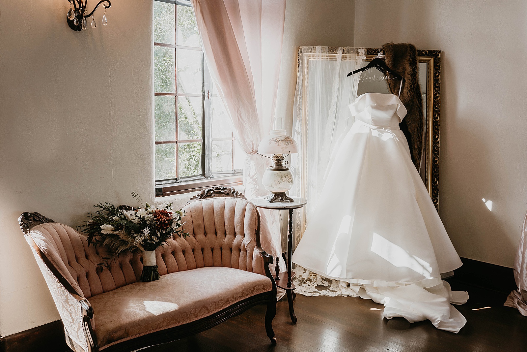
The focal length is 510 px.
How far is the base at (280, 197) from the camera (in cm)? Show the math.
Endpoints: (264, 198), (291, 198)
Actual size ≈ 17.9 cm
Size in pixels = 291 - 264 = 27 px
Depth = focal length · actual size / size in pixels = 510 · 17.9 / 27 = 338.1 cm
